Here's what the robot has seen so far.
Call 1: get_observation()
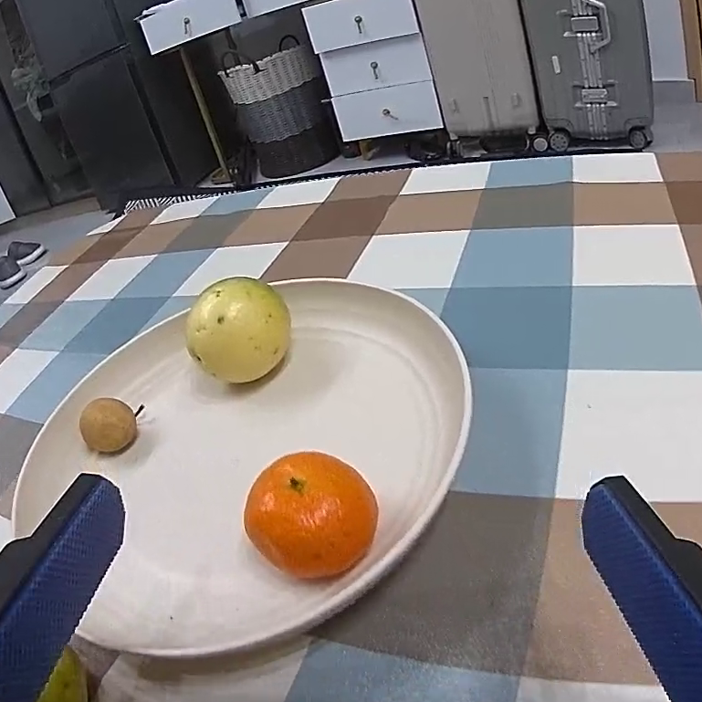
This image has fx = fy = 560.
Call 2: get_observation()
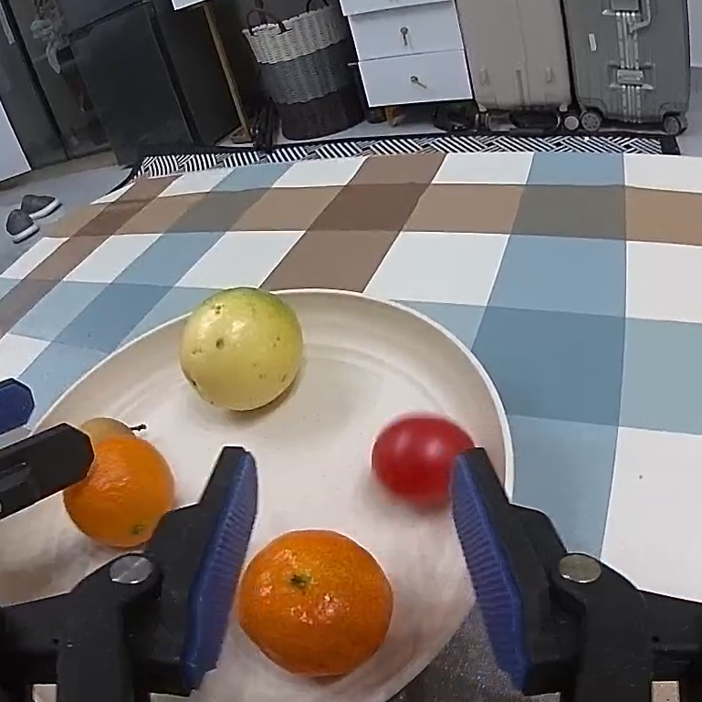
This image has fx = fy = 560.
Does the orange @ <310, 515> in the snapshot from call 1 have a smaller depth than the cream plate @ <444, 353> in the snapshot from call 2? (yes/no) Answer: yes
